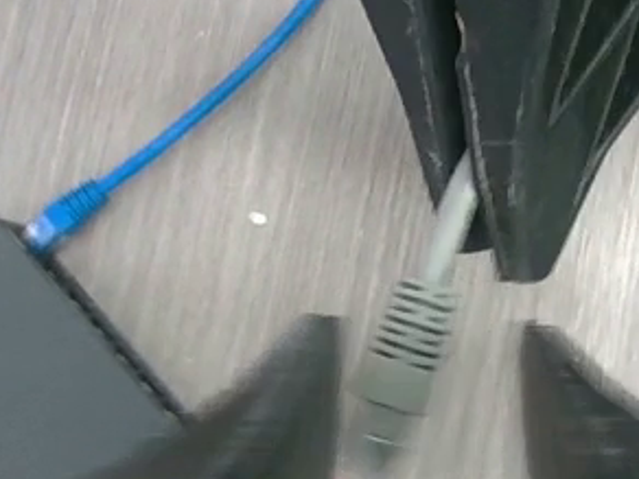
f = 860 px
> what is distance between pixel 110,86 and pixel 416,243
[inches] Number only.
6
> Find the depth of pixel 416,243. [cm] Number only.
33
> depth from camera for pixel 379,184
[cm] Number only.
34
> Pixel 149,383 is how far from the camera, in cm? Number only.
33
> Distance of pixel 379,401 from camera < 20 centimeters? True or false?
True
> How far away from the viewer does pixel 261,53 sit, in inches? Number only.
14
